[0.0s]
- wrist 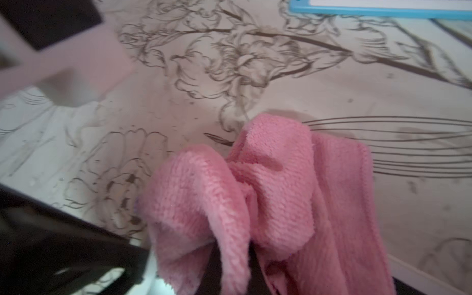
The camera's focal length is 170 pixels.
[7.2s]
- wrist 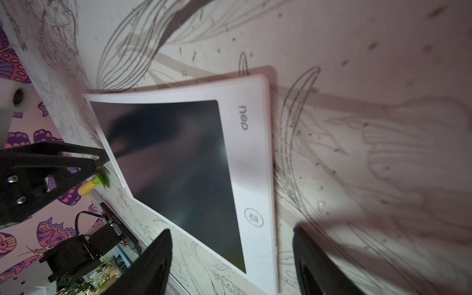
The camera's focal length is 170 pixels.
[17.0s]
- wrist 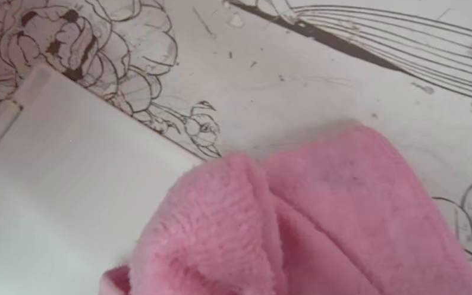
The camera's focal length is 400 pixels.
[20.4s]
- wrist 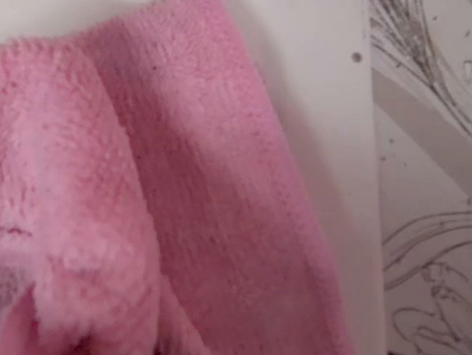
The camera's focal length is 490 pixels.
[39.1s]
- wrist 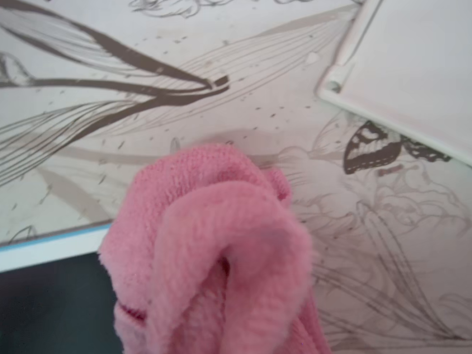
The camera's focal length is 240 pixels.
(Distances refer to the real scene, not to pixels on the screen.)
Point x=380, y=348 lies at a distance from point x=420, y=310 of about 24 mm.
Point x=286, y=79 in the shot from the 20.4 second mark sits 143 mm from the camera.
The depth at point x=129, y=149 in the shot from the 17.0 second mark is 158 mm.
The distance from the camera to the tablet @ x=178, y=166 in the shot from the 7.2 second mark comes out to 141 mm.
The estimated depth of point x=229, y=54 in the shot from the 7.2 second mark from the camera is 76 mm.
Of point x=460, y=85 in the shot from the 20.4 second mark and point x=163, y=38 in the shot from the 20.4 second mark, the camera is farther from point x=460, y=85 in the shot from the 20.4 second mark.
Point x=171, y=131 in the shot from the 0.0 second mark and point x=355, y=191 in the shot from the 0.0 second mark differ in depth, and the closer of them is point x=355, y=191 in the shot from the 0.0 second mark.
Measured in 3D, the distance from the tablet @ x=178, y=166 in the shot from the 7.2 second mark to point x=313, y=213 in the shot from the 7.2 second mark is 105 mm.
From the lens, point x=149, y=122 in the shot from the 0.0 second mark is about 143 mm away.
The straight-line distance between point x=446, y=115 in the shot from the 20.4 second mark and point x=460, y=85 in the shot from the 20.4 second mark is 10 mm.
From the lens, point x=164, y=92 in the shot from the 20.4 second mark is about 125 mm away.
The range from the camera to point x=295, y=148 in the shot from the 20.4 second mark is 143 mm.
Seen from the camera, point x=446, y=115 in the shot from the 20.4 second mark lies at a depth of 157 mm.
